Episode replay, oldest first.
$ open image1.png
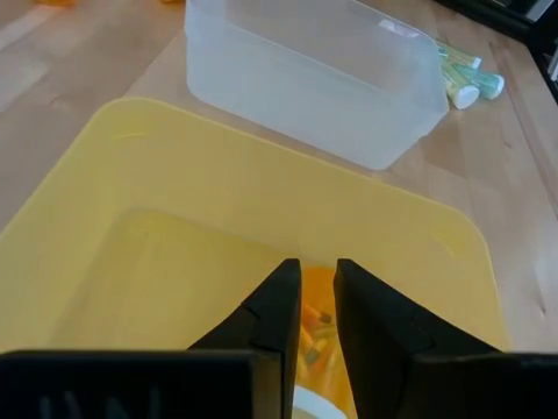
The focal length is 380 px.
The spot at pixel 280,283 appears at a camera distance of 3.4 in.
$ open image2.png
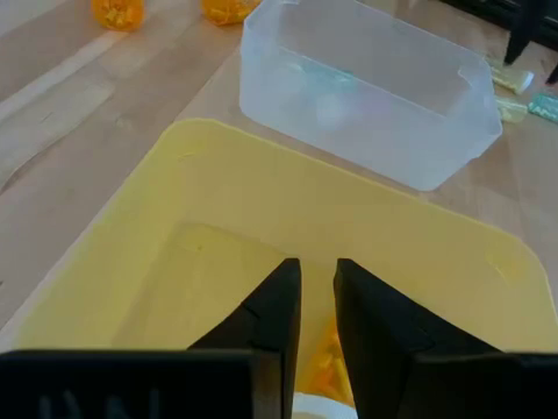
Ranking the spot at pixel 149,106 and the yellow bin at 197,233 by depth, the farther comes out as the spot at pixel 149,106.
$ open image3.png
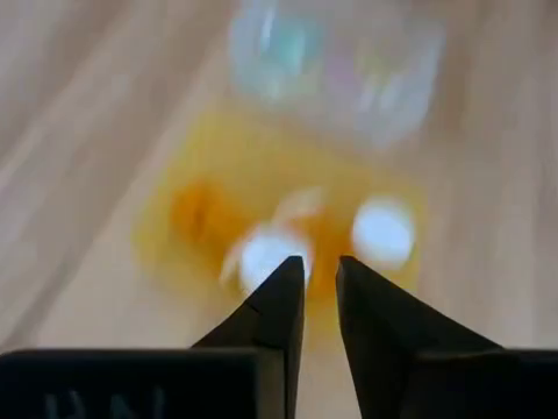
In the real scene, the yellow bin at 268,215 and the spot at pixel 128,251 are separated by 4.4 in, point to point.
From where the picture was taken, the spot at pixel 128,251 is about 11.0 in away.
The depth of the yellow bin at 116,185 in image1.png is 7.8 in.
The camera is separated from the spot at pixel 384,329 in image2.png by 2.6 in.
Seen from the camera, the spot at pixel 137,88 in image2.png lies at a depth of 11.1 in.
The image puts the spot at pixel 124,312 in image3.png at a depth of 10.4 in.
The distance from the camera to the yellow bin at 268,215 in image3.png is 12.2 in.
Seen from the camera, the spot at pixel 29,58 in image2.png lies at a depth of 10.6 in.
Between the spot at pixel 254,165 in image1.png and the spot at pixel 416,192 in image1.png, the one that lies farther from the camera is the spot at pixel 416,192 in image1.png.
